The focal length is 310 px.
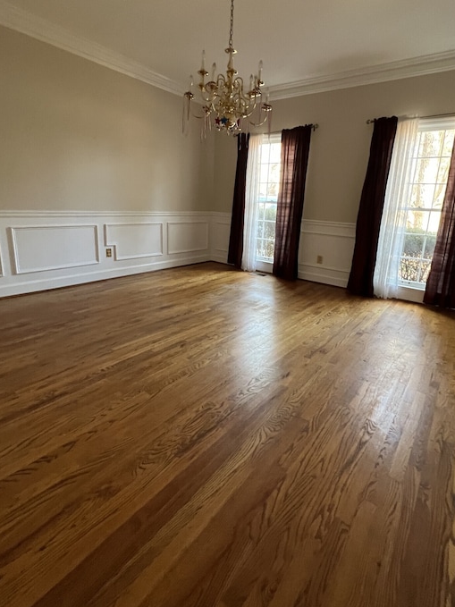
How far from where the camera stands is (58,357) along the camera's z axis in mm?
2277

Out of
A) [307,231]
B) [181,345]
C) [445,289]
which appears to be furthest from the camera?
[307,231]

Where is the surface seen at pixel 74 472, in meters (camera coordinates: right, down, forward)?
(-0.62, 0.68, 1.38)

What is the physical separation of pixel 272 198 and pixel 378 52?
222 cm

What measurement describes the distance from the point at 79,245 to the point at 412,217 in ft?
13.6

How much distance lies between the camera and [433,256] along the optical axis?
3.32 metres

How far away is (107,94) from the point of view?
3648 mm

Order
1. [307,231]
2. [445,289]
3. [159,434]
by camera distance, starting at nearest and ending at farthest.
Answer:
[159,434] < [445,289] < [307,231]

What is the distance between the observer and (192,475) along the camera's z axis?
136 cm

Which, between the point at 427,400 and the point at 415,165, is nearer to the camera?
the point at 427,400

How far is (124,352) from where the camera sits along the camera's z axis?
2343mm

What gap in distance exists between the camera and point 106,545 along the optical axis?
1.10m

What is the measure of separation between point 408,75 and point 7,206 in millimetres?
4659

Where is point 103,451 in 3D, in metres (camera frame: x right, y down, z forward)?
(-0.55, 0.65, 1.48)

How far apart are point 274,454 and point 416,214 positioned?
11.1ft

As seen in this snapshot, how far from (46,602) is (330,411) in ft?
4.37

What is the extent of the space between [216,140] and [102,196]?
7.48 feet

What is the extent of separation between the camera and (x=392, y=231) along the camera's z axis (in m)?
3.52

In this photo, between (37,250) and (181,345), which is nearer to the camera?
(181,345)

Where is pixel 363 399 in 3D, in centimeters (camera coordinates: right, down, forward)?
(82, 56, 184)

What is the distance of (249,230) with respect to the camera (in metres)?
4.84

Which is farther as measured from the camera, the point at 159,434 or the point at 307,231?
the point at 307,231

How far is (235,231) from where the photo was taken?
507cm
